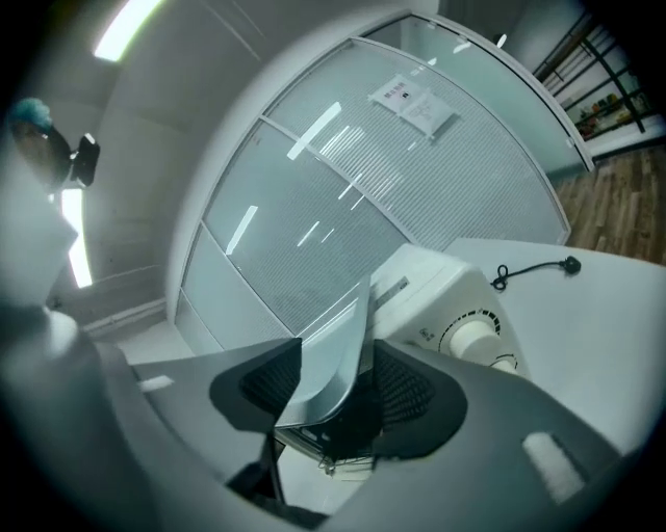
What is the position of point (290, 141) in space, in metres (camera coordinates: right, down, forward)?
(-0.300, -0.815, 0.867)

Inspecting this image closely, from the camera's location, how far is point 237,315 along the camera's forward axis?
128.6 centimetres

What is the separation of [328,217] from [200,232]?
1343 millimetres

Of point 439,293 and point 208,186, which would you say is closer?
point 439,293

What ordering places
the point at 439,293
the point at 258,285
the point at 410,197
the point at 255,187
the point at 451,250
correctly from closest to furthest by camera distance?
the point at 439,293 < the point at 451,250 < the point at 410,197 < the point at 255,187 < the point at 258,285

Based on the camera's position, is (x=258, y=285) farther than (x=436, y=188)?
Yes

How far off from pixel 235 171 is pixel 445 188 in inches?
57.83

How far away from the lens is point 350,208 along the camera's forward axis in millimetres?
852

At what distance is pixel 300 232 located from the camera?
96.0cm

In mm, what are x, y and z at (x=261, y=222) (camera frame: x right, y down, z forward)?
(-524, -292, 1029)

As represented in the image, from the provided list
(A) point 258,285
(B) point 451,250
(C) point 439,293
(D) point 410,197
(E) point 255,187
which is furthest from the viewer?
(A) point 258,285

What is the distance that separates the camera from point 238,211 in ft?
3.519

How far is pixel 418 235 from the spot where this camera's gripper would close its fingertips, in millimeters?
832

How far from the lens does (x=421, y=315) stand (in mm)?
98

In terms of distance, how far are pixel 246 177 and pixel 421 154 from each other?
1193 millimetres

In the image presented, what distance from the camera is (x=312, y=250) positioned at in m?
0.962

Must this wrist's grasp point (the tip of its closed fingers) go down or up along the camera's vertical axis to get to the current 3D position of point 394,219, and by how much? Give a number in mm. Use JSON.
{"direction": "up", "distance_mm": 290}

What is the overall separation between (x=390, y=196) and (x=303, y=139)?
0.669 meters

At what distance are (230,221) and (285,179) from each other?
0.600 m

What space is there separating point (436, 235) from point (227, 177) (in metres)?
1.582

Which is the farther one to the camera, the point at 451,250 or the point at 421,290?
the point at 451,250

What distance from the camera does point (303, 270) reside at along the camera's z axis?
1.006m

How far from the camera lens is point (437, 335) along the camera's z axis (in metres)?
0.097

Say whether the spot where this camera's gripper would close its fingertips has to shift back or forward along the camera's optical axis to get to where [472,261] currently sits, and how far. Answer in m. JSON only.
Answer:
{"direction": "forward", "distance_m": 0.350}

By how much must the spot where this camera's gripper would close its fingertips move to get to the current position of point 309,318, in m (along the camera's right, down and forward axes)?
(-0.179, 0.333, 0.962)

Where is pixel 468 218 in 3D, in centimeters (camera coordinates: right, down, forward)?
(72.0, -24.6, 68.3)

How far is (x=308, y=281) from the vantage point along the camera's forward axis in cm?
100.9
